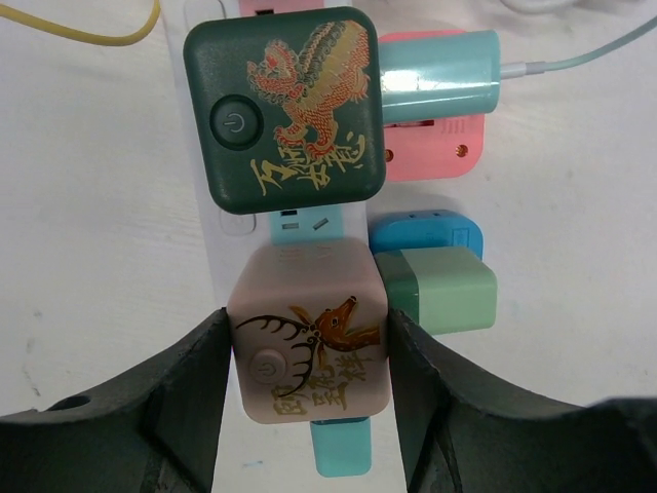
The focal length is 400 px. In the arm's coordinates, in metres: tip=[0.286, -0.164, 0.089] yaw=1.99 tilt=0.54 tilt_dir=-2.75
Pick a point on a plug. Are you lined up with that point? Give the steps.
Plug: at (308, 335)
Going straight down, the gripper lands at: (313, 315)
Offset right in the picture ≈ -0.001 m
Offset up in the picture ≈ 0.002 m
Picture right, in the arm's axes = (cos(yaw), sin(yaw)) = (cos(1.99), sin(1.99)) = (-0.407, 0.913)
Picture up, in the arm's axes = (-sin(yaw), cos(yaw)) = (-0.913, -0.407)
Move = offset right · picture right + offset up · picture up = -0.001 · (-0.407, 0.913) + 0.002 · (-0.913, -0.407) = (-0.001, -0.002) m
Goal = tip + move = (0.286, -0.164) + (-0.001, -0.002) = (0.285, -0.166) m
Length of the move = √((-0.001)² + (-0.002)²) = 0.002 m
Lined up (within 0.02 m)? 0.002 < 0.02, so yes
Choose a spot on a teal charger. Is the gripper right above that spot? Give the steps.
Teal charger: at (437, 76)
Going straight down, the gripper lands at: (313, 315)
Offset right in the picture ≈ 0.045 m
Offset up in the picture ≈ 0.085 m
Picture right, in the arm's axes = (cos(yaw), sin(yaw)) = (cos(1.99), sin(1.99)) = (-0.407, 0.913)
Picture up, in the arm's axes = (-sin(yaw), cos(yaw)) = (-0.913, -0.407)
Move = offset right · picture right + offset up · picture up = 0.045 · (-0.407, 0.913) + 0.085 · (-0.913, -0.407) = (-0.096, 0.006) m
Goal = tip + move = (0.286, -0.164) + (-0.096, 0.006) = (0.190, -0.158) m
Length of the move = √((-0.096)² + 0.006²) = 0.096 m
Lined up (within 0.02 m)? 0.096 ≥ 0.02, so no
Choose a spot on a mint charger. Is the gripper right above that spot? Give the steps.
Mint charger: at (437, 289)
Going straight down, the gripper lands at: (313, 315)
Offset right in the picture ≈ 0.048 m
Offset up in the picture ≈ 0.007 m
Picture right, in the arm's axes = (cos(yaw), sin(yaw)) = (cos(1.99), sin(1.99)) = (-0.407, 0.913)
Picture up, in the arm's axes = (-sin(yaw), cos(yaw)) = (-0.913, -0.407)
Move = offset right · picture right + offset up · picture up = 0.048 · (-0.407, 0.913) + 0.007 · (-0.913, -0.407) = (-0.026, 0.041) m
Goal = tip + move = (0.286, -0.164) + (-0.026, 0.041) = (0.260, -0.123) m
Length of the move = √((-0.026)² + 0.041²) = 0.049 m
Lined up (within 0.02 m)? 0.049 ≥ 0.02, so no
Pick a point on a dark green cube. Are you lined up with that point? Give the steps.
Dark green cube: at (282, 102)
Going straight down, the gripper lands at: (313, 315)
Offset right in the picture ≈ -0.009 m
Offset up in the picture ≈ 0.074 m
Picture right, in the arm's axes = (cos(yaw), sin(yaw)) = (cos(1.99), sin(1.99)) = (-0.407, 0.913)
Picture up, in the arm's axes = (-sin(yaw), cos(yaw)) = (-0.913, -0.407)
Move = offset right · picture right + offset up · picture up = -0.009 · (-0.407, 0.913) + 0.074 · (-0.913, -0.407) = (-0.064, -0.038) m
Goal = tip + move = (0.286, -0.164) + (-0.064, -0.038) = (0.222, -0.202) m
Length of the move = √((-0.064)² + (-0.038)²) = 0.074 m
Lined up (within 0.02 m)? 0.074 ≥ 0.02, so no
